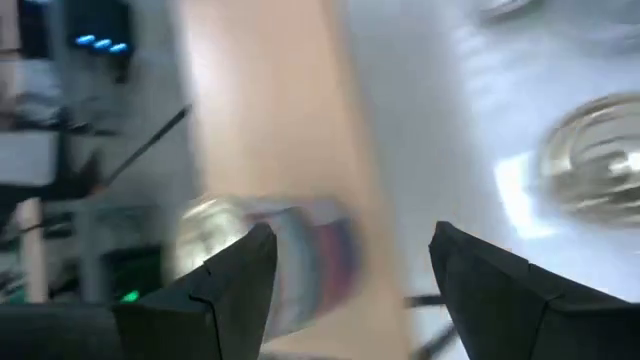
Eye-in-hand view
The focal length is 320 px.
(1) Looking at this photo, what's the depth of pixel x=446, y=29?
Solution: 317 millimeters
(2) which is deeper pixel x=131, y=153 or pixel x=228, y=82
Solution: pixel x=131, y=153
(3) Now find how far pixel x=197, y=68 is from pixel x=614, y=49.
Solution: 365 millimeters
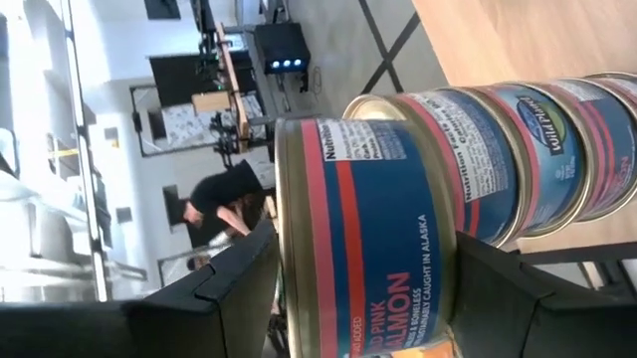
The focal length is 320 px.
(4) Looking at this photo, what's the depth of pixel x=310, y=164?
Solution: 88 millimeters
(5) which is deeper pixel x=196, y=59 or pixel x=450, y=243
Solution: pixel x=196, y=59
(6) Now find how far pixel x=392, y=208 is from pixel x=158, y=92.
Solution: 4116 millimeters
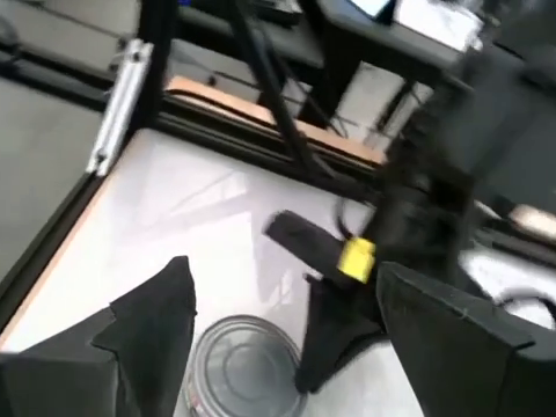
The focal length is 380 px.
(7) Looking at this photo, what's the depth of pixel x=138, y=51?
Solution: 396 millimeters
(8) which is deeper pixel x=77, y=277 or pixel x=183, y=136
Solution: pixel x=183, y=136
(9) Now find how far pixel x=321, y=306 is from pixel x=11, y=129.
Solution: 375 millimeters
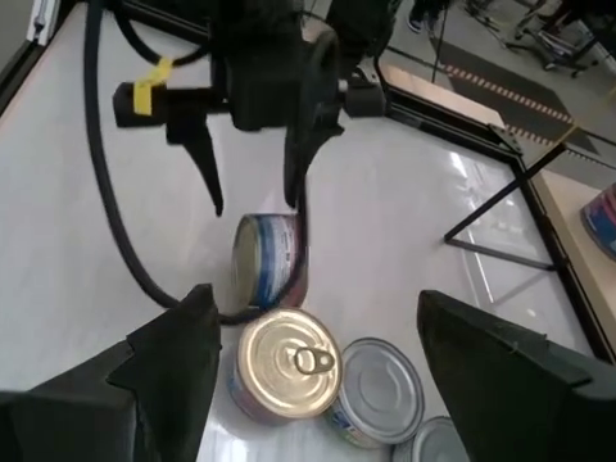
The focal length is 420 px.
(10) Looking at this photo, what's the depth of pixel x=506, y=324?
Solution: 83 millimeters
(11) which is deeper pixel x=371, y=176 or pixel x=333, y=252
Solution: pixel x=371, y=176
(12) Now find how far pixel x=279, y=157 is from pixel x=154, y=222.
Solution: 189 millimeters
